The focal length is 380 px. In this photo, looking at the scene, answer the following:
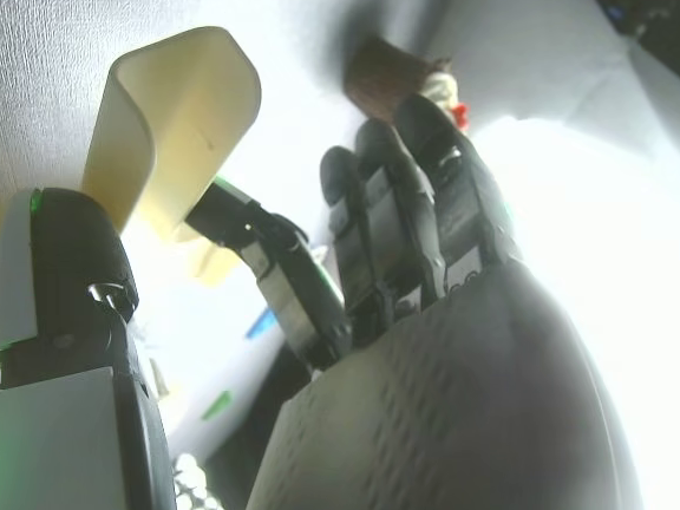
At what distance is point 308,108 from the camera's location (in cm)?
23.9

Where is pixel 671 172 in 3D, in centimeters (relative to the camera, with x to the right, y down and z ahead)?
(21.0, -5.2, 23.1)

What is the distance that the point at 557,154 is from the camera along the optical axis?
266 millimetres

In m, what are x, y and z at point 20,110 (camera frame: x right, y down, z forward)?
(-0.097, -0.044, 0.121)

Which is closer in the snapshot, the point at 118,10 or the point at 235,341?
the point at 118,10

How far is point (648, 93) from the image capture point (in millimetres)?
230

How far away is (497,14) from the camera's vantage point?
10.44 inches

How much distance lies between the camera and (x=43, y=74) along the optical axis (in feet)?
0.391

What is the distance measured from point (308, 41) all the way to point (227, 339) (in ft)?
0.934

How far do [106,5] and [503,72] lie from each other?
0.810 ft

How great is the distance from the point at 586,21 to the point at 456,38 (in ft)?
0.288

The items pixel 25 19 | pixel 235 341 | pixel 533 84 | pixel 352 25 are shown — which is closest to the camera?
pixel 25 19

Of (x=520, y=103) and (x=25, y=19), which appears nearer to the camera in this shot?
(x=25, y=19)

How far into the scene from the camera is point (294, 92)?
218 mm

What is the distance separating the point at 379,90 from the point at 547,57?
0.119m

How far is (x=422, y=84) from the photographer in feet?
0.733

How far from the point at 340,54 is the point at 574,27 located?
6.00 inches

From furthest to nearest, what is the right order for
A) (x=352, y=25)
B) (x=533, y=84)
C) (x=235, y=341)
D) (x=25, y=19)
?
(x=235, y=341), (x=533, y=84), (x=352, y=25), (x=25, y=19)

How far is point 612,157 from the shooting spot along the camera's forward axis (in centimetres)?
24.6

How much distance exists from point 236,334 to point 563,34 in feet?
1.224

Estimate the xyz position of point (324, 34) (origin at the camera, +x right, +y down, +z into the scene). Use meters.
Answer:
(-0.008, -0.115, 0.205)

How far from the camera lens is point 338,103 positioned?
26.0 centimetres

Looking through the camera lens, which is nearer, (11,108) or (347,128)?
(11,108)
